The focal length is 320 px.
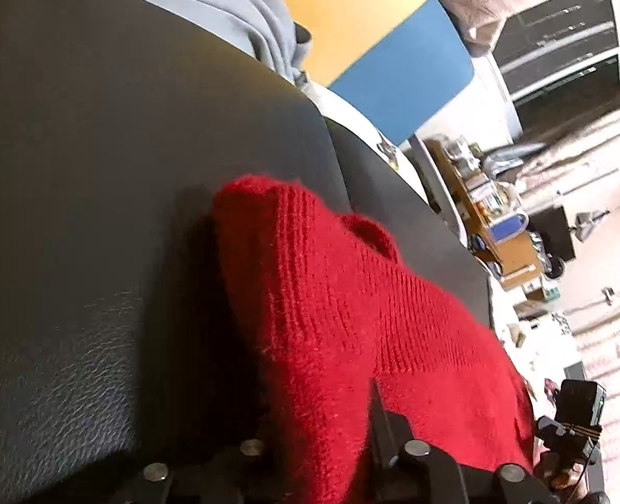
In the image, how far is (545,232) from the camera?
2062 millimetres

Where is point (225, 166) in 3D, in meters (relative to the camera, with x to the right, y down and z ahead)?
(-0.051, -0.053, 0.183)

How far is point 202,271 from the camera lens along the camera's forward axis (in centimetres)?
13.6

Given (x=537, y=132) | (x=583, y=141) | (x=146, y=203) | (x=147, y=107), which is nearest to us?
(x=146, y=203)

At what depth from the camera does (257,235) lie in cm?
11.1

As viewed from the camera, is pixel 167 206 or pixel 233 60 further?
pixel 233 60

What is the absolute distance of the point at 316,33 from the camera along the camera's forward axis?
0.69m

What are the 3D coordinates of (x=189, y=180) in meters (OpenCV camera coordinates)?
(-0.063, -0.039, 0.156)

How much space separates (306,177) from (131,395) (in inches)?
8.00

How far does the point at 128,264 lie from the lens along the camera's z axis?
0.361 ft

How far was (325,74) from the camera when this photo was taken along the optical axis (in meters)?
0.79

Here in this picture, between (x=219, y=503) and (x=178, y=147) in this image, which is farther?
(x=178, y=147)

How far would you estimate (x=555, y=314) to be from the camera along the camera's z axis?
7.387ft

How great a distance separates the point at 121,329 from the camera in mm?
96

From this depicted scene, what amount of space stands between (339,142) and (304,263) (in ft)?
0.92

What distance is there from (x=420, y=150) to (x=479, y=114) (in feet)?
2.01

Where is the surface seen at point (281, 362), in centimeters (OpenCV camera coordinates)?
(-0.8, 3.0, 8.4)

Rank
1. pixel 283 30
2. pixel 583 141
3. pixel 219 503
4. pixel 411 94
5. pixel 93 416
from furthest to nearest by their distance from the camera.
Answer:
pixel 583 141
pixel 411 94
pixel 283 30
pixel 93 416
pixel 219 503

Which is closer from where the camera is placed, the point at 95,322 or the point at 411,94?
the point at 95,322

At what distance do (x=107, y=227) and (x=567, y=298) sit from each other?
3324mm

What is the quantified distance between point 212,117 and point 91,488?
8.28 inches

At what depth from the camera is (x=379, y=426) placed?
84mm

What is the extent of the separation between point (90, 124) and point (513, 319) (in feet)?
2.92
